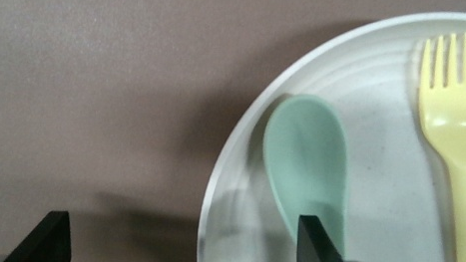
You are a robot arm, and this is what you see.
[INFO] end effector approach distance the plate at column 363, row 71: 0.8 in
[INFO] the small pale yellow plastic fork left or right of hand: right
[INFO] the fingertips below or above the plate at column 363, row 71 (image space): below
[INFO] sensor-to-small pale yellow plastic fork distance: 6.9 in
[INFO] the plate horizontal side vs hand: right
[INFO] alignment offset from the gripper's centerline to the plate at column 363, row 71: right 3.2 in; up 2.8 in
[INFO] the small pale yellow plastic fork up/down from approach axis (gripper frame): up 2.3 in
